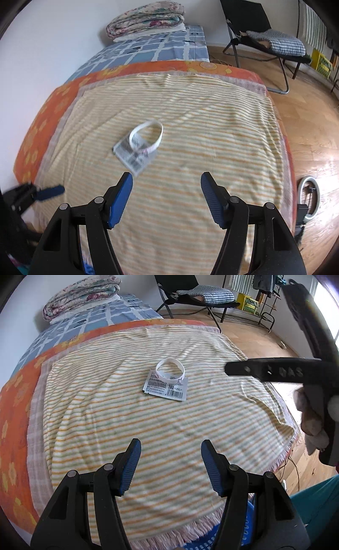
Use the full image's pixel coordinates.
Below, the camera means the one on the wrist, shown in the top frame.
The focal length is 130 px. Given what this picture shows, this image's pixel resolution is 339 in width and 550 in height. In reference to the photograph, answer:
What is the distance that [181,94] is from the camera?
0.299 m

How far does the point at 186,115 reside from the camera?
0.264m

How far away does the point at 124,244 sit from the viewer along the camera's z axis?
154 millimetres

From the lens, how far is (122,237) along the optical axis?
16.0 centimetres

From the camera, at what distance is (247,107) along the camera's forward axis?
0.850ft

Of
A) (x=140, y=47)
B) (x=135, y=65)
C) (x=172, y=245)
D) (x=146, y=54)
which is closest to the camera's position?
(x=172, y=245)

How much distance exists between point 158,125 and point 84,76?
60.0 centimetres

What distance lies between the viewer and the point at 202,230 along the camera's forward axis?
0.155 m

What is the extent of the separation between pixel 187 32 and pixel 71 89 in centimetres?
94.3

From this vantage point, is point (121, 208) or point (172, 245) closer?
point (121, 208)

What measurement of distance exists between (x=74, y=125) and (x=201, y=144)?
0.342 m

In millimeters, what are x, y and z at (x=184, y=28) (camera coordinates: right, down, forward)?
(158, -986, 827)

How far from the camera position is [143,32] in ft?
2.793

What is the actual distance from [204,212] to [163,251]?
0.090 meters

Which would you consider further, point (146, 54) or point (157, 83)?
point (146, 54)

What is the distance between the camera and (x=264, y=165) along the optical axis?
7.39 inches

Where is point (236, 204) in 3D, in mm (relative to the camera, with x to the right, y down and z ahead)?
(44, 40, 67)
